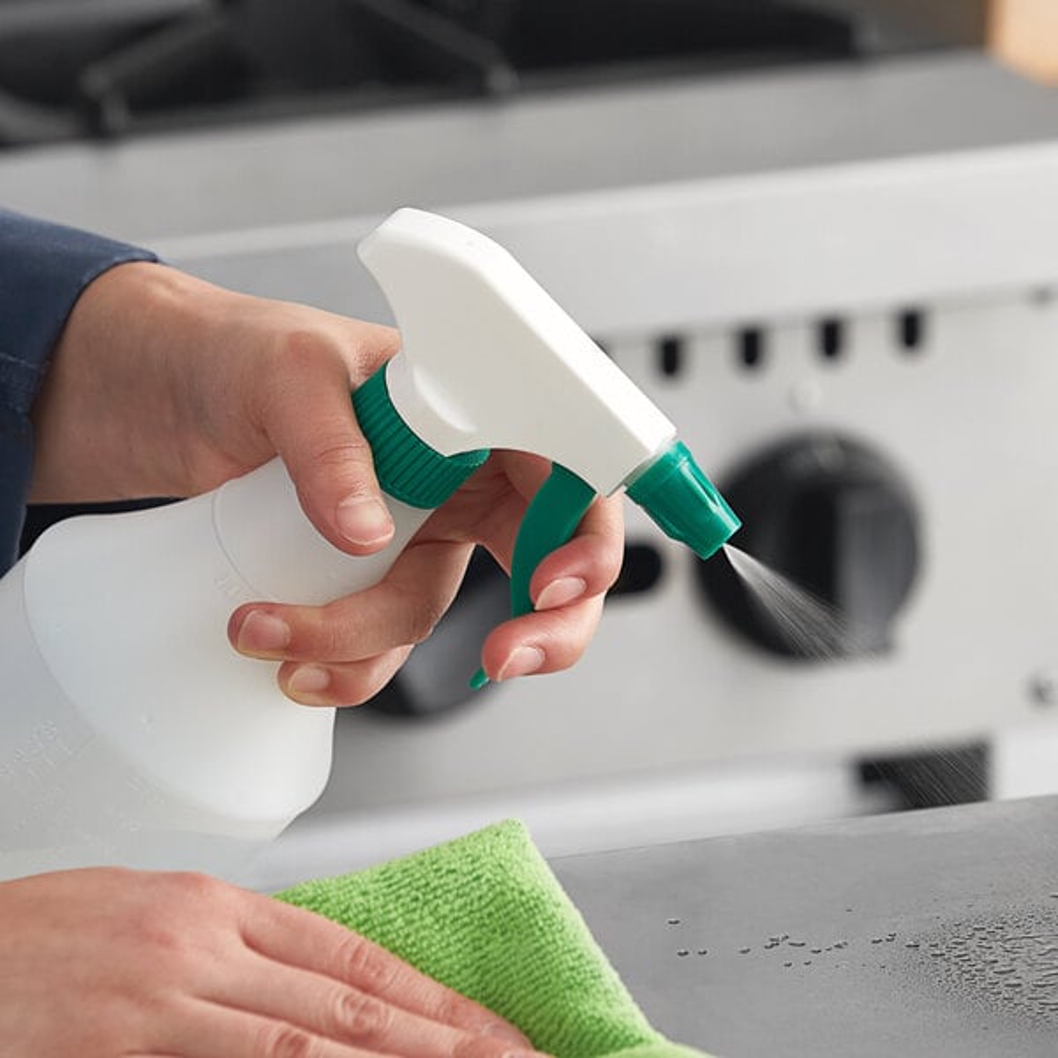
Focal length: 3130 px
<question>Please verify whether the lens is less than 0.8 metres from the black control knob at column 820, row 542. Return a boolean.</question>
<answer>false</answer>
<question>From this vantage point, how far off is the green spray nozzle?</question>
<answer>about 0.796 metres</answer>
<question>Distance between the green trigger at column 543, row 535 and the spot at column 94, row 482 please</question>
<answer>about 0.236 metres</answer>
<question>Any idea how far the green spray nozzle at column 685, row 501 is from the black control knob at column 820, row 542?</question>
<answer>about 0.351 metres</answer>
<question>From the camera's point of view, is the spot at column 602, row 275 or the green trigger farther away?</question>
<answer>the spot at column 602, row 275</answer>
<question>what is distance of the spot at column 97, row 584 to the camera</question>
<answer>about 0.848 metres</answer>
<question>How far does the spot at column 97, row 584 sit from the spot at column 602, row 275?</question>
<answer>about 0.313 metres</answer>
<question>Report the depth value at the spot at column 94, row 482.</question>
<answer>about 1.029 metres</answer>
